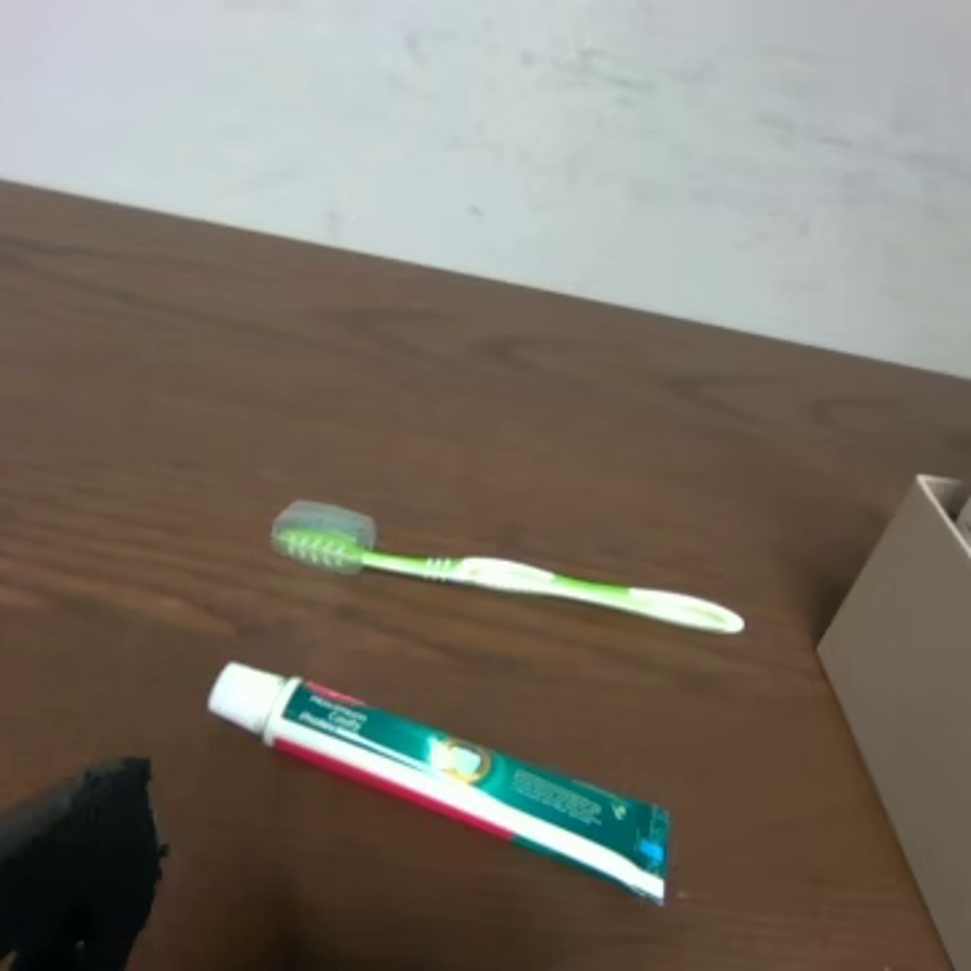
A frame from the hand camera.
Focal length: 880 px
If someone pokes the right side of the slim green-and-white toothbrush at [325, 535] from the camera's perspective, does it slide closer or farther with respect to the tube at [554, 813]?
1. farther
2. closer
1. farther
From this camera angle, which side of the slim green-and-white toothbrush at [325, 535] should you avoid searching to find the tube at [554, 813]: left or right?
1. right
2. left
2. left
